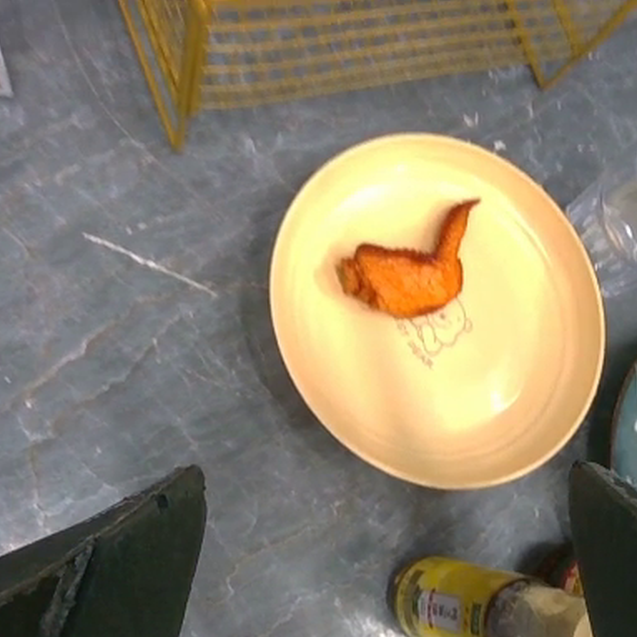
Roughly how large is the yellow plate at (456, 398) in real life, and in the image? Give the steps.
Real span ~ 19.8 cm
Edge pixels: (354, 147), (518, 474)
Span in the image = sqrt((518 - 354)**2 + (474 - 147)**2) = 366 px
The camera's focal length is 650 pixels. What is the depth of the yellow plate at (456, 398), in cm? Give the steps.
Depth = focal length * real span / span in the image = 650 * 19.8 / 366 = 35.2 cm
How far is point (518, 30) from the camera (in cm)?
44.2
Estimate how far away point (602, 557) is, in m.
0.125
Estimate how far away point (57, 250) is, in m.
0.314
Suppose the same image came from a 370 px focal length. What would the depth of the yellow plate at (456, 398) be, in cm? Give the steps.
Depth = focal length * real span / span in the image = 370 * 19.8 / 366 = 20.0 cm
